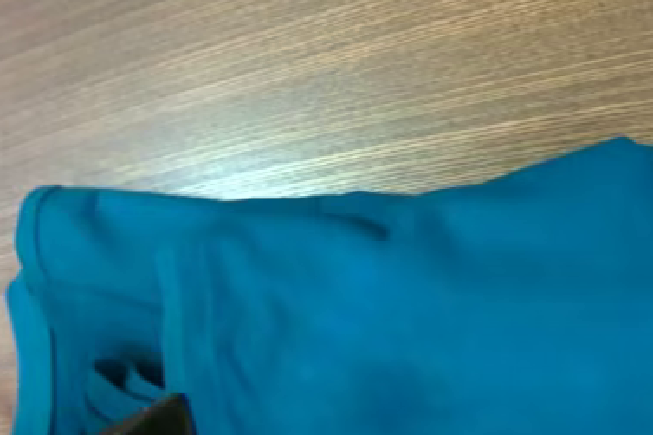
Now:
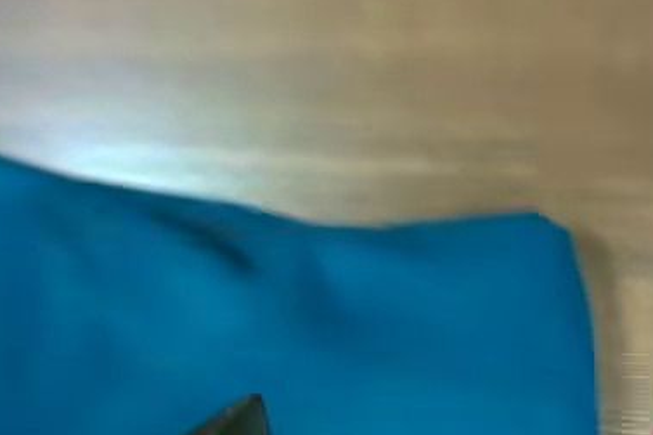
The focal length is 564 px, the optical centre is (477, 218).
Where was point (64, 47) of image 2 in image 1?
[201, 95]
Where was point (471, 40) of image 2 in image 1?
[534, 0]
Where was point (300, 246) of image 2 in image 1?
[422, 215]
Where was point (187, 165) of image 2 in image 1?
[315, 168]
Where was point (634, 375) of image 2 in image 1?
out of view
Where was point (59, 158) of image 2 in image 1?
[216, 186]
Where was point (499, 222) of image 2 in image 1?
[592, 156]
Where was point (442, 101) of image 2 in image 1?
[518, 61]
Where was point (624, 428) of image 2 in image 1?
out of view
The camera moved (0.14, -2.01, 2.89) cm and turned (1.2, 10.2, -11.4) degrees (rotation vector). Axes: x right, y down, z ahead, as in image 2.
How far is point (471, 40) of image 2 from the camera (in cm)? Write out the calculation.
In image 1: (534, 0)
Lens distortion: small
With the camera's turn undone = (534, 0) rotated by (-1.2, -10.2, 11.4) degrees = (474, 21)
Parallax in y = 21 - 40 = -19 px
Pixels from centre = 21 - 218 = -197 px
Depth = (focal length * move down - pixels from centre * move ahead) / parallax = (564 * (-2.01) - (-197) * 2.89) / (-19) = (-1133.64 - (-569.33)) / (-19) = -564.31 / (-19) = 29.7 cm
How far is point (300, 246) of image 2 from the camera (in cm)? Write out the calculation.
In image 1: (422, 215)
Lens distortion: small
With the camera's turn undone = (422, 215) rotated by (-1.2, -10.2, 11.4) degrees = (319, 205)
Parallax in y = 205 - 246 = -41 px
Pixels from centre = 205 - 218 = -13 px
Depth = (focal length * move down - pixels from centre * move ahead) / parallax = (564 * (-2.01) - (-13) * 2.89) / (-41) = (-1133.64 - (-37.57)) / (-41) = -1096.07 / (-41) = 26.7 cm
